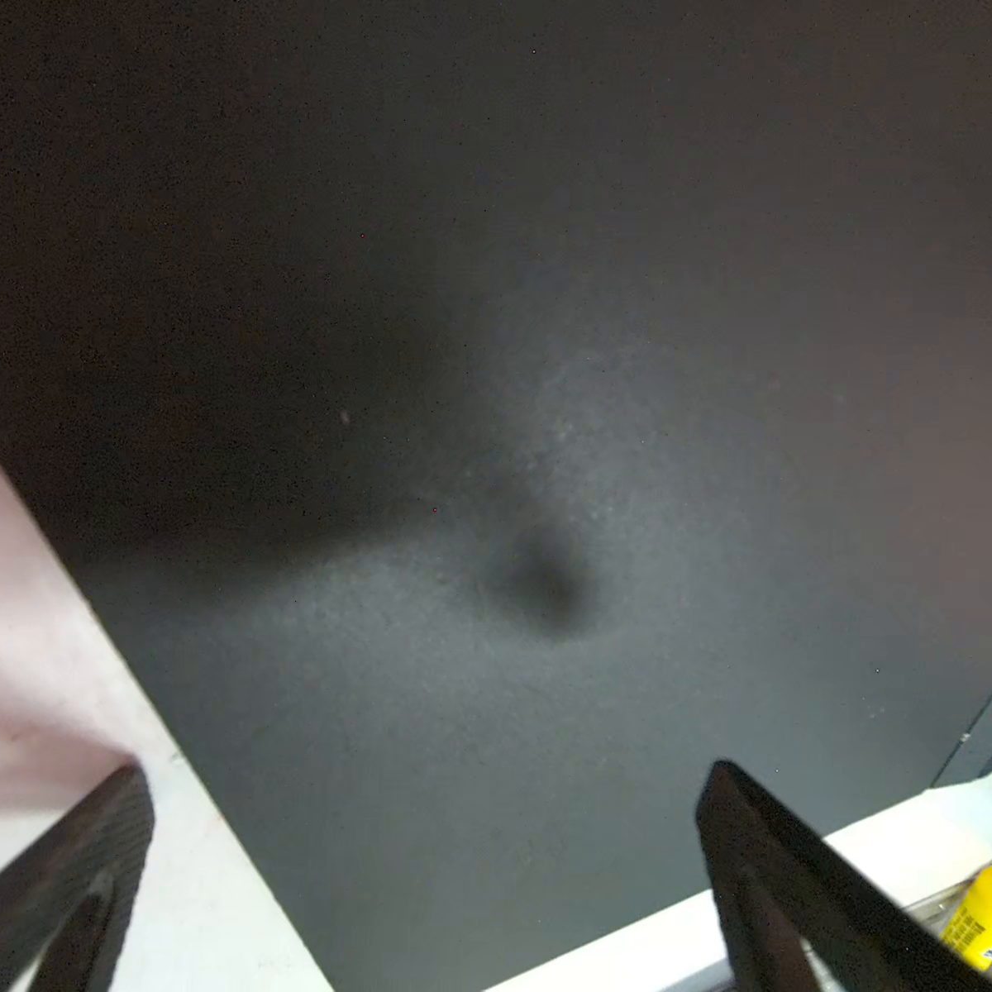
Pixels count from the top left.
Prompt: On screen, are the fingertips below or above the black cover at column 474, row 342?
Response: below

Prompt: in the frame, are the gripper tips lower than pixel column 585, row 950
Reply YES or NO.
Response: NO

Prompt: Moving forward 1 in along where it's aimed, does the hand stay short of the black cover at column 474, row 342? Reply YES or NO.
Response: NO

